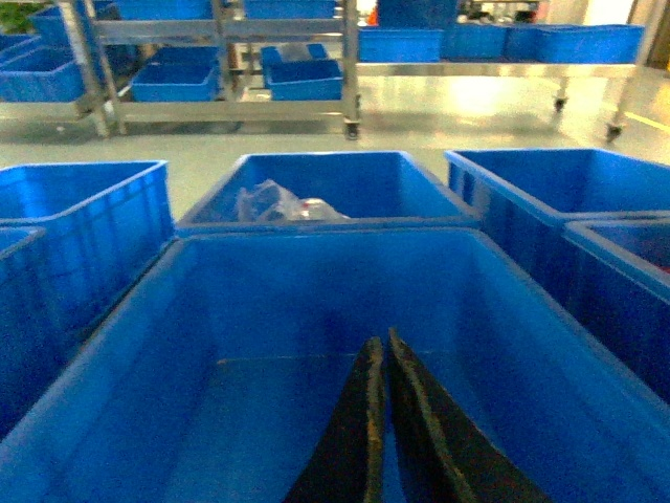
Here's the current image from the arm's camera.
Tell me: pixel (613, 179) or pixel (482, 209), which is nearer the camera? The nearer one is pixel (482, 209).
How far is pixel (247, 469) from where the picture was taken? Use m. Maybe 0.368 m.
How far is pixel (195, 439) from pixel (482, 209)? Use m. ~0.559 m
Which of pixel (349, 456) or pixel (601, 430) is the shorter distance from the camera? It's pixel (349, 456).
